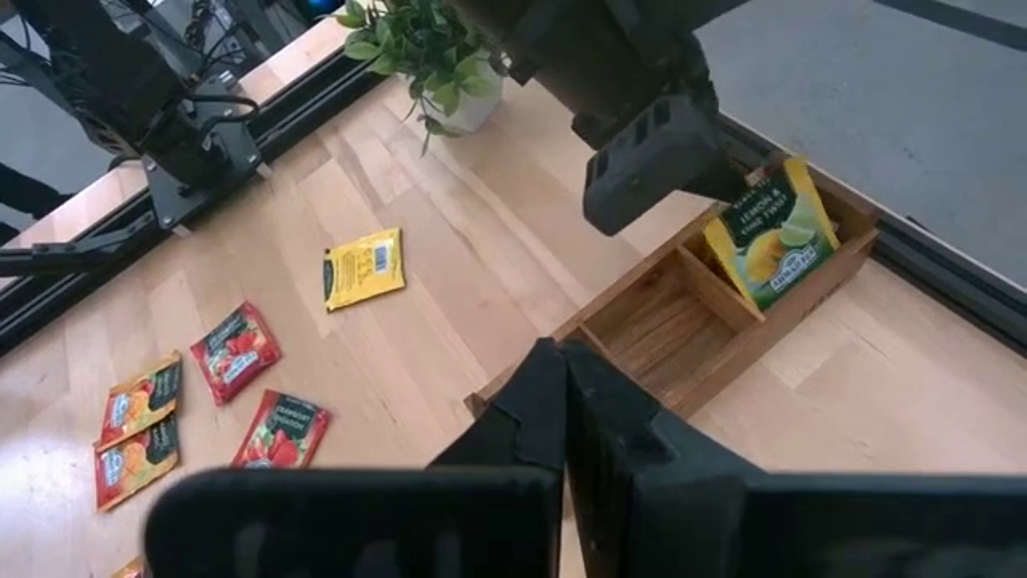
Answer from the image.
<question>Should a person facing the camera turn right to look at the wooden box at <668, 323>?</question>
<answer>No</answer>
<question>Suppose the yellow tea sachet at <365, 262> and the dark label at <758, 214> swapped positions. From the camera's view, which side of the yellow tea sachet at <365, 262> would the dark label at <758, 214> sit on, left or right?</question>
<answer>Left</answer>
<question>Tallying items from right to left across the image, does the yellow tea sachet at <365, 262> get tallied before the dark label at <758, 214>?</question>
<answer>No</answer>
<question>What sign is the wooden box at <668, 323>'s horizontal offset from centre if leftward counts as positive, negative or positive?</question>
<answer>Negative</answer>
